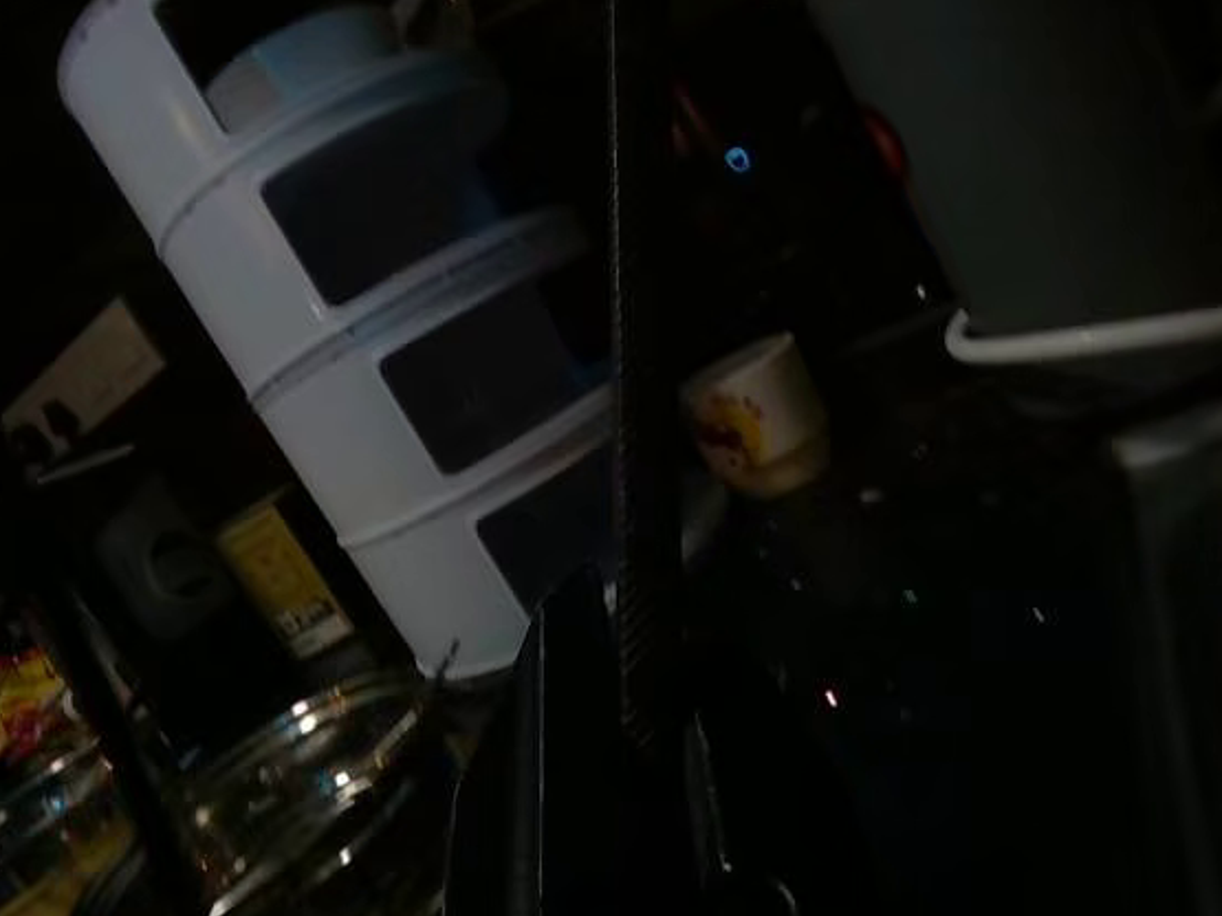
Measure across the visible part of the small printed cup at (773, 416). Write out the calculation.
Real span ~ 7.9 cm
Endpoints: (699, 449), (818, 397)
Apparent span = sqrt((818 - 699)**2 + (449 - 397)**2) = 130 px
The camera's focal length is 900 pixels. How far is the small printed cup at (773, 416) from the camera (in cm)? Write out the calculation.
Depth = focal length * real span / apparent span = 900 * 7.9 / 130 = 54.7 cm
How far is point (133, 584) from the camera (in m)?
0.746
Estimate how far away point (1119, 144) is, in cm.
38.5
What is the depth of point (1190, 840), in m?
0.226
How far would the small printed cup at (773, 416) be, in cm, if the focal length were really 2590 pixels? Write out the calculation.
Depth = focal length * real span / apparent span = 2590 * 7.9 / 130 = 157.4 cm
